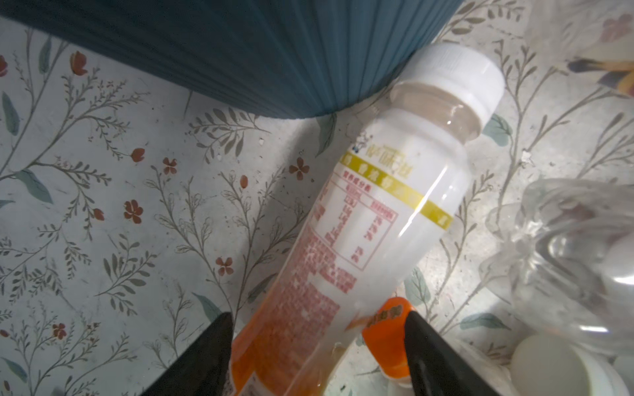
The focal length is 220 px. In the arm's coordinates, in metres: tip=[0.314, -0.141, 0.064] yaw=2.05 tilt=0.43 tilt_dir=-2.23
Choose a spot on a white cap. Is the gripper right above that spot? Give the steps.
White cap: pixel (456, 74)
Going straight down, the gripper lands at: (315, 327)
Gap right in the image ≈ 0.052 m
Gap up in the image ≈ 0.094 m
Image right, in the arm's axes = (cos(yaw), sin(yaw)) = (cos(2.05), sin(2.05)) = (-0.461, 0.887)
Image up, in the arm's axes = (-sin(yaw), cos(yaw)) = (-0.887, -0.461)
Move = gap right × image right + gap up × image up = 0.052 × (-0.461, 0.887) + 0.094 × (-0.887, -0.461) = (-0.107, 0.003) m
Target = tip + move = (0.314, -0.141) + (-0.107, 0.003) = (0.207, -0.138) m
Length of the move = √((-0.107)² + 0.003²) = 0.107 m
Lined up (within 0.02 m)? 0.107 ≥ 0.02, so no
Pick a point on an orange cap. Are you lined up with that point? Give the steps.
Orange cap: pixel (384, 329)
Going straight down, the gripper lands at: (315, 327)
Gap right in the image ≈ 0.030 m
Gap up in the image ≈ -0.009 m
Image right, in the arm's axes = (cos(yaw), sin(yaw)) = (cos(2.05), sin(2.05)) = (-0.461, 0.887)
Image up, in the arm's axes = (-sin(yaw), cos(yaw)) = (-0.887, -0.461)
Move = gap right × image right + gap up × image up = 0.030 × (-0.461, 0.887) + (-0.009) × (-0.887, -0.461) = (-0.006, 0.031) m
Target = tip + move = (0.314, -0.141) + (-0.006, 0.031) = (0.308, -0.110) m
Length of the move = √((-0.006)² + 0.031²) = 0.032 m
Lined up (within 0.02 m)? 0.032 ≥ 0.02, so no
